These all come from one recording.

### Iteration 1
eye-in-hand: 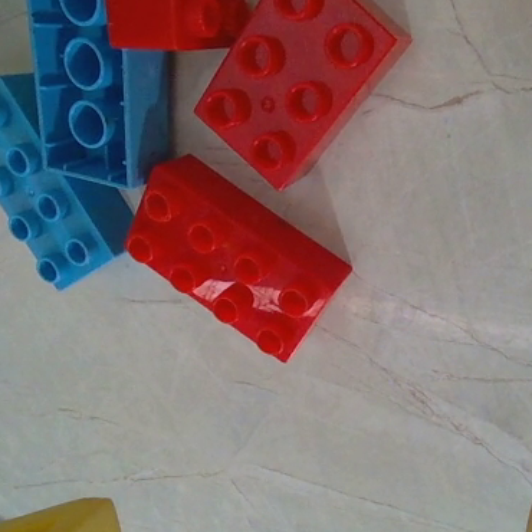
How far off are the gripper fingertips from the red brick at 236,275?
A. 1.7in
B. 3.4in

B


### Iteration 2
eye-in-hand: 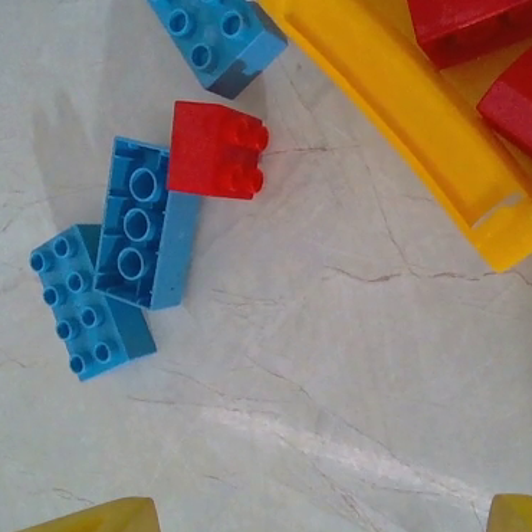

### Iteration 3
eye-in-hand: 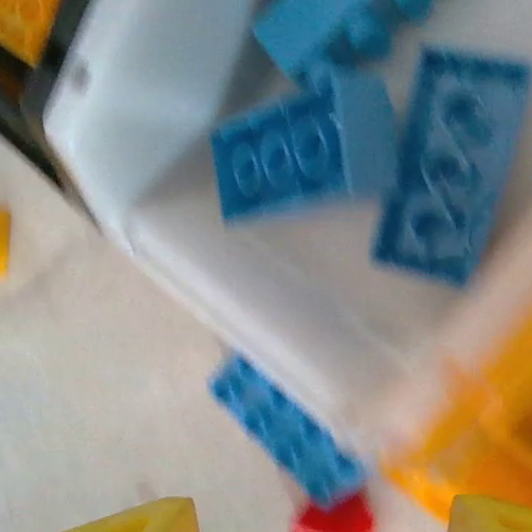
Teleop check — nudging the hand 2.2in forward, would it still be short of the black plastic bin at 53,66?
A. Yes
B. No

A

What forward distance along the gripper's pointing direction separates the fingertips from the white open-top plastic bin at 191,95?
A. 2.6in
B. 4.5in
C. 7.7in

B

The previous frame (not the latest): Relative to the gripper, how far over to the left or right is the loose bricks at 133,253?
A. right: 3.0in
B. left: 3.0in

B

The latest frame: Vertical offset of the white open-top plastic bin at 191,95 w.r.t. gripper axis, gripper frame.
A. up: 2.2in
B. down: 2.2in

A

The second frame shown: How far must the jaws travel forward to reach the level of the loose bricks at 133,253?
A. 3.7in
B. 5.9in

B

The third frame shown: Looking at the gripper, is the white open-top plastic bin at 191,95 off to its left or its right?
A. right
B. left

B

